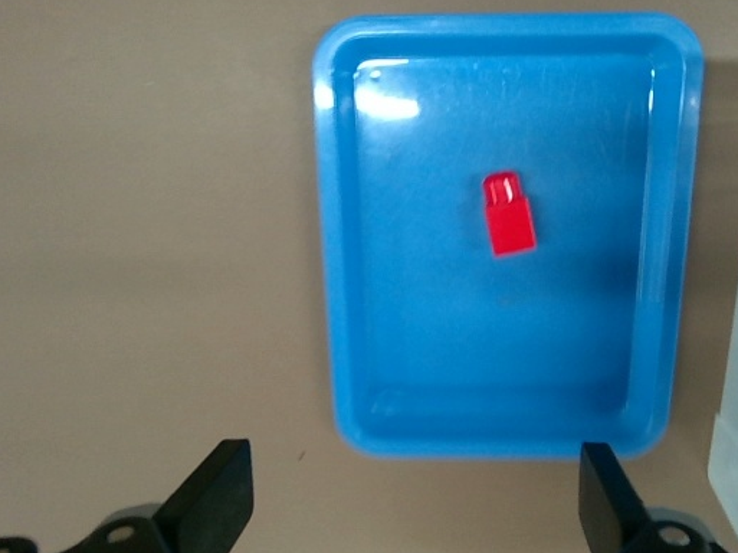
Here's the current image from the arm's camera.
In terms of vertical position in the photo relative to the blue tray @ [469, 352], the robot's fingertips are further down.
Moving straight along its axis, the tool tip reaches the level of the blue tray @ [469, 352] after 28.8 centimeters.
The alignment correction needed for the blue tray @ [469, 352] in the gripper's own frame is 2.5 centimeters to the right and 3.5 centimeters down.
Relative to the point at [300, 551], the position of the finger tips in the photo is higher.
